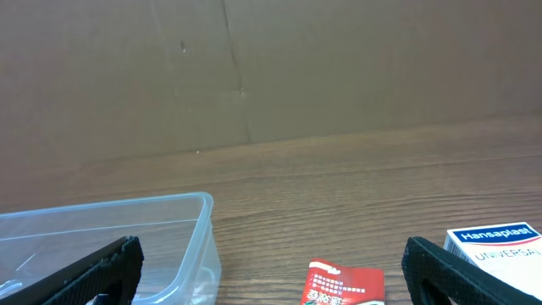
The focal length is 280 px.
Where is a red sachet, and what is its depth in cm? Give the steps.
Pixel: (344, 286)
Opposite edges: (306, 281), (384, 281)
Apparent size = 384 − 306 = 78 px
True size ≈ 7.1 cm
Distance from the camera = focal length × true size ÷ apparent size = 280 × 7.1 ÷ 78 = 25.5 cm
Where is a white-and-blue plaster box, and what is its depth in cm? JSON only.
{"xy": [500, 253], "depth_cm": 24.6}
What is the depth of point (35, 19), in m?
0.55
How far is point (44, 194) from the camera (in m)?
0.58
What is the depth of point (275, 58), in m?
0.56
